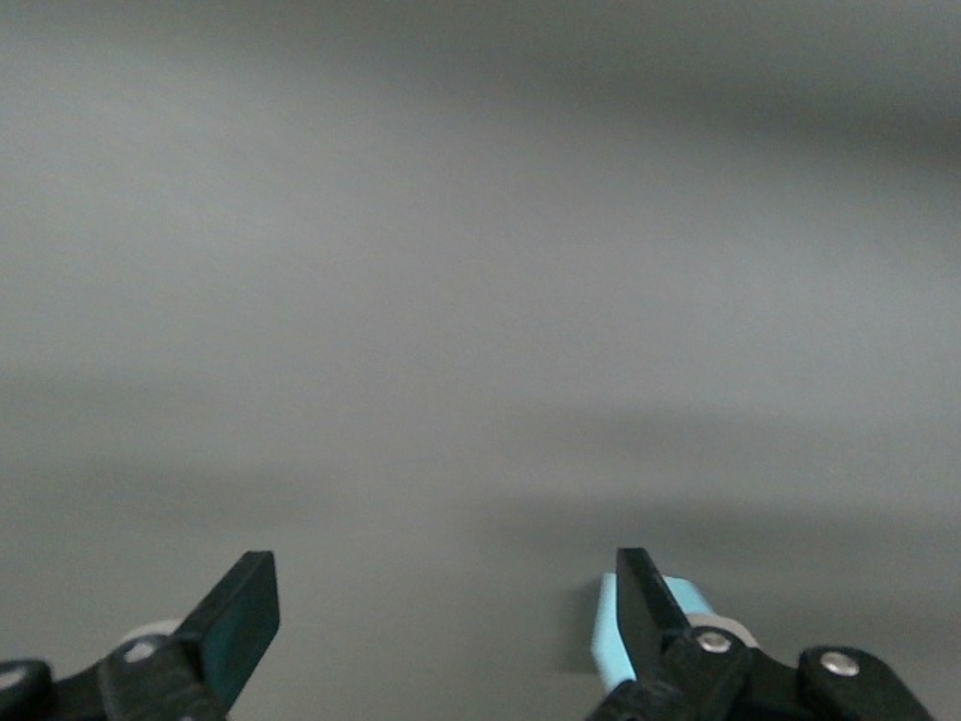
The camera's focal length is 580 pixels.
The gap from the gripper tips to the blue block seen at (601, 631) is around 30.1 centimeters.
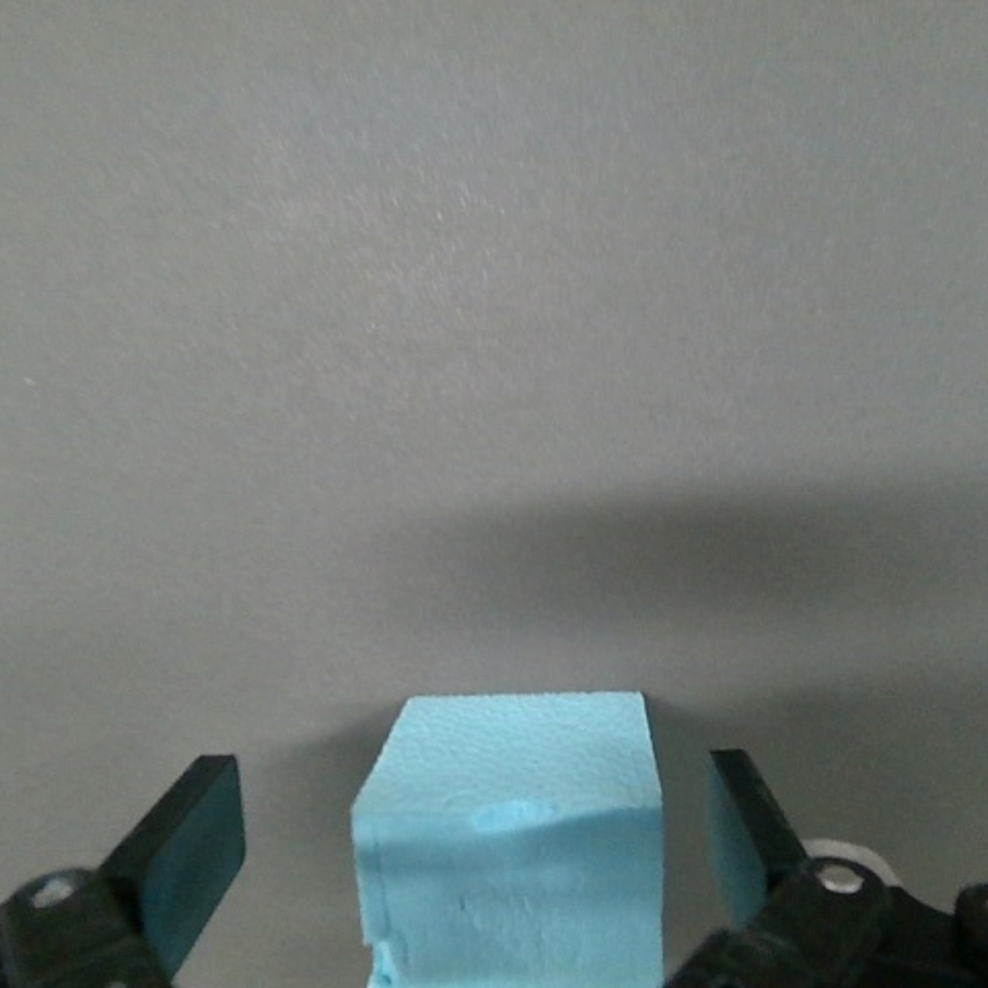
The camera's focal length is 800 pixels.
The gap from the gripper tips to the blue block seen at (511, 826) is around 3.1 centimeters.
